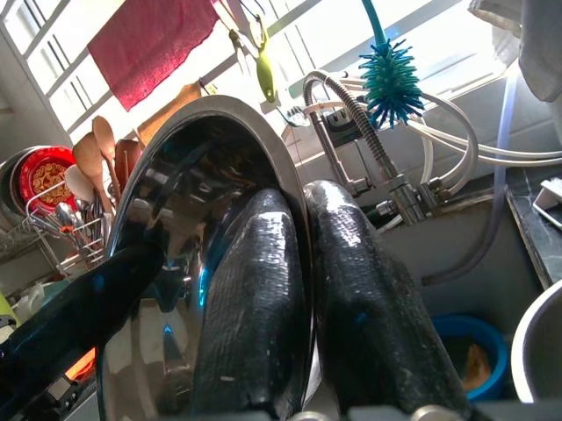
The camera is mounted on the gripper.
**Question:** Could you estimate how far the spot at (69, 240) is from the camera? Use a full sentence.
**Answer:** The spot at (69, 240) sits 68.2 centimeters from the camera.

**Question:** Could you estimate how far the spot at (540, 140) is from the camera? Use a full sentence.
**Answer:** The spot at (540, 140) sits 41.8 centimeters from the camera.

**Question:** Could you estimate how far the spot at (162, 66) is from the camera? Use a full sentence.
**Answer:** The spot at (162, 66) sits 65.6 centimeters from the camera.

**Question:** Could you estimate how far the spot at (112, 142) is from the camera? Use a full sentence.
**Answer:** The spot at (112, 142) sits 74.5 centimeters from the camera.

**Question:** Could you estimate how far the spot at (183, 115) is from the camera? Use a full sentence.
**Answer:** The spot at (183, 115) sits 15.3 centimeters from the camera.

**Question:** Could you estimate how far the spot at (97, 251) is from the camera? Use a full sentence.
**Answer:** The spot at (97, 251) sits 69.4 centimeters from the camera.

